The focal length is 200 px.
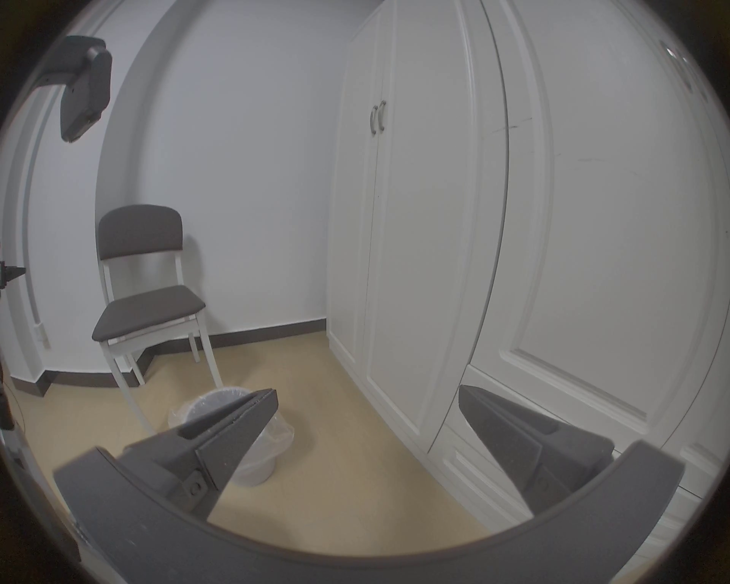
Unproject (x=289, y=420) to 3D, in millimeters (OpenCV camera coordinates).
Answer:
(-286, 481, 637)

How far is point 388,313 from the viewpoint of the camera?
574 mm

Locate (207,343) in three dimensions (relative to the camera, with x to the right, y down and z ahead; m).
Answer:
(-0.560, 0.177, 0.571)

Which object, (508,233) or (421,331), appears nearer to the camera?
(508,233)

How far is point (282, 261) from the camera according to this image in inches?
41.63

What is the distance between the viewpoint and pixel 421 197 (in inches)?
16.54

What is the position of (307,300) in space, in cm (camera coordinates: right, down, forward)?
(-35.8, 4.3, 120.4)

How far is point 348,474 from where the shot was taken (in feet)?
1.531

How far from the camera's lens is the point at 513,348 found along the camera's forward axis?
0.272 metres

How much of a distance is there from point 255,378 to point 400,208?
943 millimetres

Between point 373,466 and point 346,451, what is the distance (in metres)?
0.103

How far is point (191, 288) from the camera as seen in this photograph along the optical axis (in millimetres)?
826

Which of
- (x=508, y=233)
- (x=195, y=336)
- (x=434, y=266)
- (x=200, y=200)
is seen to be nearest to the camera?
(x=508, y=233)

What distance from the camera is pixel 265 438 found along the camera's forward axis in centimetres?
35.6

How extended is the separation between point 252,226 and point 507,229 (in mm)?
1081

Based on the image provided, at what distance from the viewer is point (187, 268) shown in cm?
79.4

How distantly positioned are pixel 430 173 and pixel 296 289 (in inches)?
38.27

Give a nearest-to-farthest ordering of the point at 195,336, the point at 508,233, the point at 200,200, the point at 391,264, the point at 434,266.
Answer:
the point at 508,233
the point at 434,266
the point at 391,264
the point at 200,200
the point at 195,336

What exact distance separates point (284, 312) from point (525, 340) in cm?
116.4

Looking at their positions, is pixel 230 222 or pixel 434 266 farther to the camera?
pixel 230 222

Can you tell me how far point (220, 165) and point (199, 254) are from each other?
470mm

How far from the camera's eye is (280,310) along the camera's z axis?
1.128 meters

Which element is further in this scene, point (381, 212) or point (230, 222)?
point (230, 222)
